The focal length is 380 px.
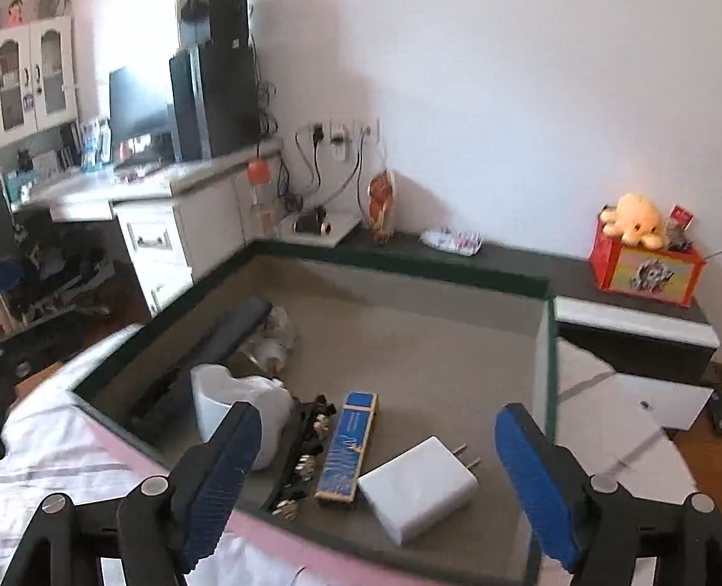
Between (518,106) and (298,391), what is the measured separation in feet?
3.50

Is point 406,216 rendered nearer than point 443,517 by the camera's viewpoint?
No

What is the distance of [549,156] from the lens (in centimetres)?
100.0

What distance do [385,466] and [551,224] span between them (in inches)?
44.60

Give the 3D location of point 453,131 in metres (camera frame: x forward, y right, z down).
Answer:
(1.078, 0.278, -0.497)

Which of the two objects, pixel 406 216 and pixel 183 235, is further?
pixel 406 216

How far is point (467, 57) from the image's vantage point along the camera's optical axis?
945 millimetres

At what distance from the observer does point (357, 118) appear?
3.828ft

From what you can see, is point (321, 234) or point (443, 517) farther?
point (321, 234)

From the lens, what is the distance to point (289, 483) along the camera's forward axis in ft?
0.62

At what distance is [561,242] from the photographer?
1.11m

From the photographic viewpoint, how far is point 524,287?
0.931ft

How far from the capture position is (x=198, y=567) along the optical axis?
152 mm

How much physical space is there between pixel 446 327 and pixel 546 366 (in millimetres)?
111

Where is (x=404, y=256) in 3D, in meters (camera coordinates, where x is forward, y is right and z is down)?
(0.316, 0.036, -0.030)

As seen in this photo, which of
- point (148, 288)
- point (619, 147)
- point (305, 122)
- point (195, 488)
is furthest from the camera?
point (305, 122)

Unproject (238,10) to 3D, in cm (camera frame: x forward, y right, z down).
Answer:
(96.0, -40.9, -92.9)

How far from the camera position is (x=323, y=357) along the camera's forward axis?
0.29m

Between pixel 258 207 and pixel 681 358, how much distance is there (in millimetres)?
1308

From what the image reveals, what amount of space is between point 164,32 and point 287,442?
1.77 metres

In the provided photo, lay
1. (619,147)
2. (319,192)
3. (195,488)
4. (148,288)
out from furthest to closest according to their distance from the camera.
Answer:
(319,192) → (148,288) → (619,147) → (195,488)

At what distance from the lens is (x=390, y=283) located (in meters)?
0.33

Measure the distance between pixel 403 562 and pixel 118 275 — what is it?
2.48 meters
